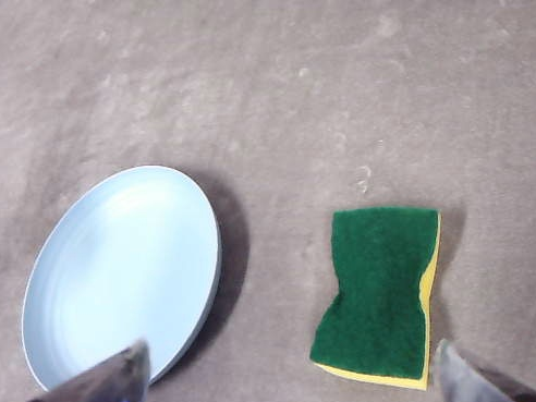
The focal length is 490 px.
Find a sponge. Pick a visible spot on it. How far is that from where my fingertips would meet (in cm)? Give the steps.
Where the fingertips would meet: pixel (294, 354), depth ≈ 13.4 cm
Sponge: pixel (379, 295), depth ≈ 27.9 cm
Ahead = object depth - fingertip depth = 27.9 - 13.4 = 14.5 cm
Right of the fingertips ≈ 4.8 cm
Down from the fingertips ≈ -0.6 cm
Total distance = √(ahead² + right² + down²) = √(14.5² + 4.8² + (-0.6)²) = 15.3 cm
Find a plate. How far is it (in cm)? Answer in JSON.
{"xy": [124, 276], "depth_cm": 41.7}
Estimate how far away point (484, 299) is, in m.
0.29
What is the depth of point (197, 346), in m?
0.36
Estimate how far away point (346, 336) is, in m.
0.28
